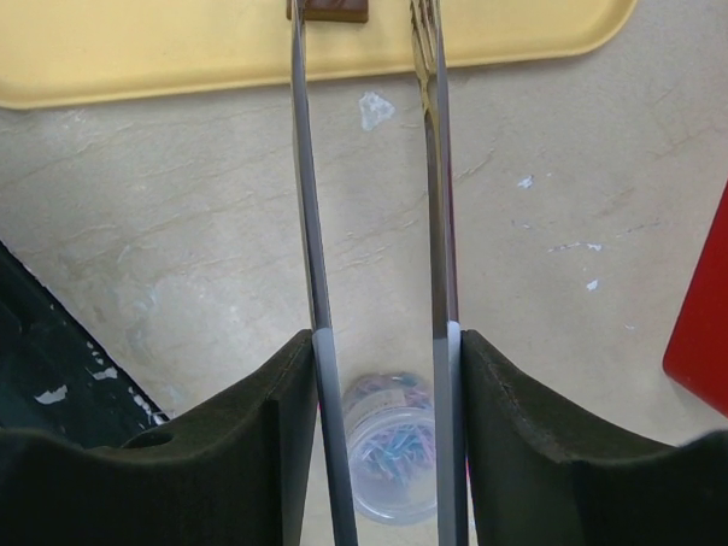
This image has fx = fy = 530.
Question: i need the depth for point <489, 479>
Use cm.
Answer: 9.8 centimeters.

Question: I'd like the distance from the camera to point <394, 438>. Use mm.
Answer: 252 millimeters.

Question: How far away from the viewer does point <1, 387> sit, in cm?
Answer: 26.5 centimeters.

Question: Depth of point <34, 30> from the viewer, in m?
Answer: 0.228 meters.

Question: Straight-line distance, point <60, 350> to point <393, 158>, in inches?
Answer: 7.5 inches.

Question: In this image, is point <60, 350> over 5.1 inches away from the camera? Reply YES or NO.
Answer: YES.

